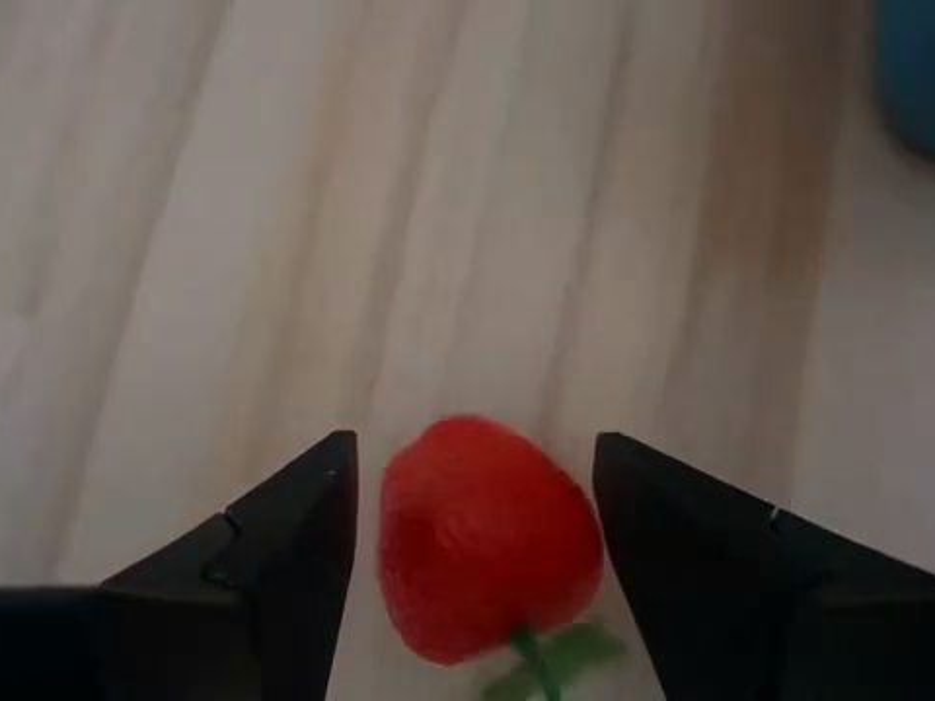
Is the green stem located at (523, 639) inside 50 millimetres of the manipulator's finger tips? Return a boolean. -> True
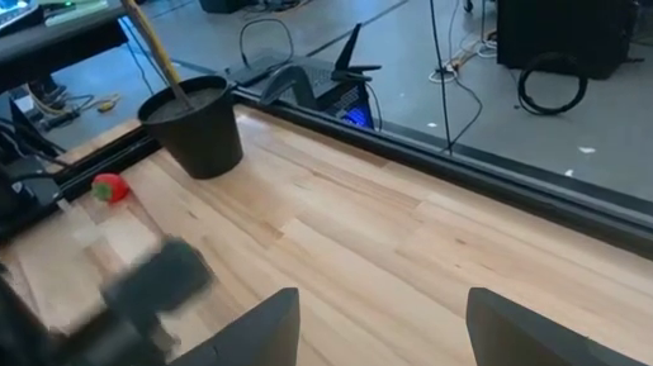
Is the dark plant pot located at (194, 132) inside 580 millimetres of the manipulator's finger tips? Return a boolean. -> True
